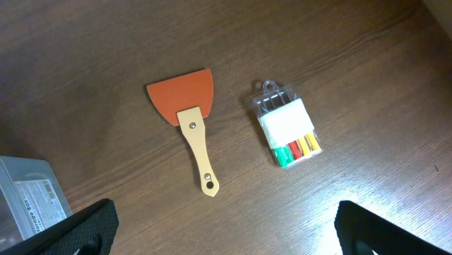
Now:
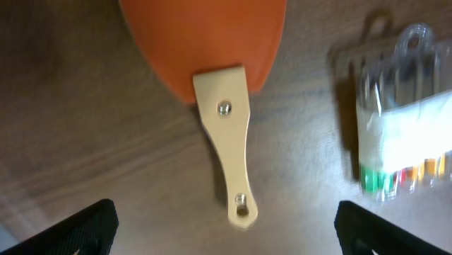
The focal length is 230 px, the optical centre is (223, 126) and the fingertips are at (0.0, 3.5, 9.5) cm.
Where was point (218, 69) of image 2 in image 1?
[187, 109]
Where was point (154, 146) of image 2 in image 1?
[160, 154]
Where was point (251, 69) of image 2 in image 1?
[202, 107]
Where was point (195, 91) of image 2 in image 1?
[178, 119]
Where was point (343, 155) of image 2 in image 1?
[263, 149]
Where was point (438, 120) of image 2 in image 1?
[291, 115]
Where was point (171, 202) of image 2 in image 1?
[169, 189]
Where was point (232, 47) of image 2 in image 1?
[193, 99]
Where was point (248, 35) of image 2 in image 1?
[198, 94]
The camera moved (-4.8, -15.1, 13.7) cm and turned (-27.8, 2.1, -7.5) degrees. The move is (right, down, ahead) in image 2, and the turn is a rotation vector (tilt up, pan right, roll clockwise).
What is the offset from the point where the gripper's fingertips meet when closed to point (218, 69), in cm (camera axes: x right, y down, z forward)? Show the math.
In image 1: (187, 109)
Lens distortion: small
Without the rotation = (187, 109) rotated by (27.8, -2.1, 7.5) degrees = (182, -25)
Shift in y = -25 - 69 = -94 px
Pixels from centre = -25 - 126 = -151 px
Depth = (focal length * move down - pixels from centre * move ahead) / shift = (230 * (-15.1) - (-151) * 13.7) / (-94) = (-3473 - (-2068.7)) / (-94) = -1404.3 / (-94) = 14.9 cm
Right of the camera = (x - centre x) * depth / focal length = (218 - 223) * 14.9 / 230 = -0.3 cm
Down from the camera = (y - centre y) * depth / focal length = (69 - 126) * 14.9 / 230 = -3.7 cm
Offset = (right, down, depth) - fingertips = (-0.3, -3.7, 14.9) - (0.0, 3.5, 9.5) = (-0.3, -7.2, 5.4) cm
Would the fingertips close on that exact spot? no
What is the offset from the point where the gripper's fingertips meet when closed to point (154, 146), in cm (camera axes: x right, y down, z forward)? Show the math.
In image 1: (160, 154)
Lens distortion: small
Without the rotation = (160, 154) rotated by (27.8, -2.1, 7.5) degrees = (150, 28)
Shift in y = 28 - 146 = -118 px
Pixels from centre = 28 - 126 = -98 px
Depth = (focal length * move down - pixels from centre * move ahead) / shift = (230 * (-15.1) - (-98) * 13.7) / (-118) = (-3473 - (-1342.6)) / (-118) = -2130.4 / (-118) = 18.1 cm
Right of the camera = (x - centre x) * depth / focal length = (154 - 223) * 18.1 / 230 = -5.4 cm
Down from the camera = (y - centre y) * depth / focal length = (146 - 126) * 18.1 / 230 = 1.6 cm
Offset = (right, down, depth) - fingertips = (-5.4, 1.6, 18.1) - (0.0, 3.5, 9.5) = (-5.4, -1.9, 8.6) cm
Would the fingertips close on that exact spot? no
